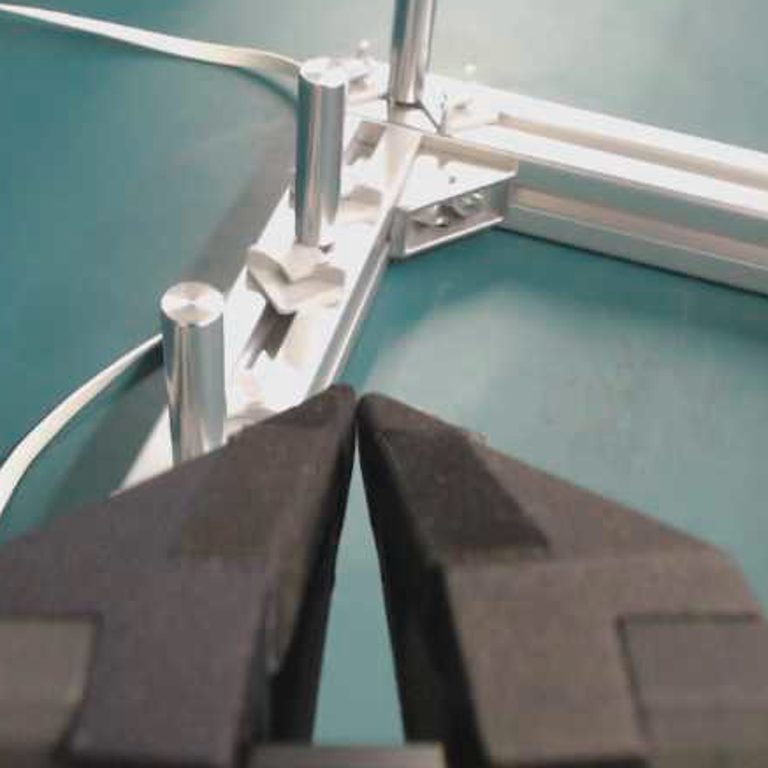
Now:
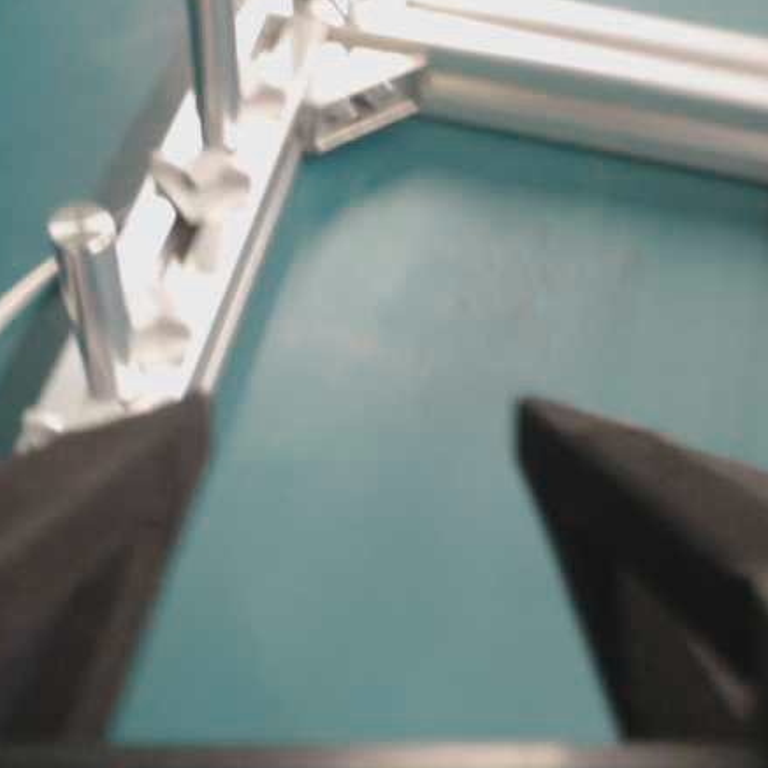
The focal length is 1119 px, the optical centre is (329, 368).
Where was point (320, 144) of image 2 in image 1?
[407, 248]
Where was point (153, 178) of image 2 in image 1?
[247, 269]
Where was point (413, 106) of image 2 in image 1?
[498, 216]
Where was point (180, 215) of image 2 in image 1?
[271, 306]
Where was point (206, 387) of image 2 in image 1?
hidden
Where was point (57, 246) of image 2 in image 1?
[168, 319]
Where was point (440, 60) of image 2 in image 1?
[525, 172]
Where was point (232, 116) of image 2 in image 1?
[330, 215]
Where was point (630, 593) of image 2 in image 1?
on the gripper
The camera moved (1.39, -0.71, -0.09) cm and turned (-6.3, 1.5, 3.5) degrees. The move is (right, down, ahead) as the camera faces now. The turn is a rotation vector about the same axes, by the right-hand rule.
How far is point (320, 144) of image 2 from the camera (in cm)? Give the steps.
In image 1: (407, 248)
Lens distortion: small
Without the rotation = (407, 248) rotated by (6.3, -1.5, -3.5) degrees = (367, 118)
Parallax in x = 367 − 320 = 47 px
Pixels from centre = 367 − 329 = 38 px
Depth = (focal length × move right − pixels from centre × move ahead) / parallax = (1119 × 1.39 − 38 × (-0.09)) / 47 = (1555.41 − (-3.42)) / 47 = 1558.83 / 47 = 33.2 cm
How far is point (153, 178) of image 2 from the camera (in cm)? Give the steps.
In image 1: (247, 269)
Lens distortion: small
Without the rotation = (247, 269) rotated by (6.3, -1.5, -3.5) degrees = (206, 149)
Parallax in x = 206 − 153 = 53 px
Pixels from centre = 206 − 329 = -123 px
Depth = (focal length × move right − pixels from centre × move ahead) / parallax = (1119 × 1.39 − (-123) × (-0.09)) / 53 = (1555.41 − 11.07) / 53 = 1544.34 / 53 = 29.1 cm
